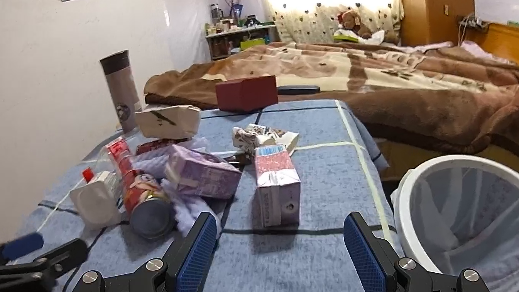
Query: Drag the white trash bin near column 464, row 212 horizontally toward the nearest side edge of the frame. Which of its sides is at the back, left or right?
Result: left
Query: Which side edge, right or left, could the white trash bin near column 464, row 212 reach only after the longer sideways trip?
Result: left
